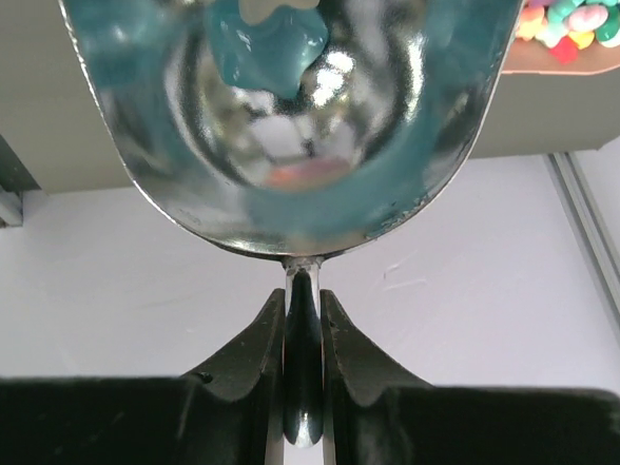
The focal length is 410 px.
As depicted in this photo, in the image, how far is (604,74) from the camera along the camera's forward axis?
0.393 metres

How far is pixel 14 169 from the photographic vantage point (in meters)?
0.353

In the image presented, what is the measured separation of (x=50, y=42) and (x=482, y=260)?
1.689ft

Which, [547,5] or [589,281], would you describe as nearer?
[547,5]

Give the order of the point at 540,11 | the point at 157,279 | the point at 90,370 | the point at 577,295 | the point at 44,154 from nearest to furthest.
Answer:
1. the point at 540,11
2. the point at 44,154
3. the point at 90,370
4. the point at 157,279
5. the point at 577,295

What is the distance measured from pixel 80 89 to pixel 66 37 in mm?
43

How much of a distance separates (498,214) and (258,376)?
58.1cm

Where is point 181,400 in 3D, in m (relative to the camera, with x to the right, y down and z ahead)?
(-0.011, 0.014, 0.034)

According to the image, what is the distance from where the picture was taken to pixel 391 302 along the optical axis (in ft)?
1.630

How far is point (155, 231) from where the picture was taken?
1.480ft

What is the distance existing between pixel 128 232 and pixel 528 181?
22.01 inches

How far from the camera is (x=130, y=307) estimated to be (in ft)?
1.384

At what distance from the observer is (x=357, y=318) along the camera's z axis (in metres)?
0.480

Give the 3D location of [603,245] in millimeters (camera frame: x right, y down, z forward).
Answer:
(432, 18, 594)

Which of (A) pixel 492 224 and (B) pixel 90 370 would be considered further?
(A) pixel 492 224

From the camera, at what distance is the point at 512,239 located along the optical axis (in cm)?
57.6

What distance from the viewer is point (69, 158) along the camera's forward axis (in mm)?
336

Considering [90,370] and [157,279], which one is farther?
[157,279]

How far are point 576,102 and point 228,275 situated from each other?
42.1 cm

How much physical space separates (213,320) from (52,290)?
161mm

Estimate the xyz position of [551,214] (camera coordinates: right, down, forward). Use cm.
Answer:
(36.3, -2.7, 61.0)

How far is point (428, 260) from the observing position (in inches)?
20.82

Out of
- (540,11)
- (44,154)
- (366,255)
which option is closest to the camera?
(540,11)
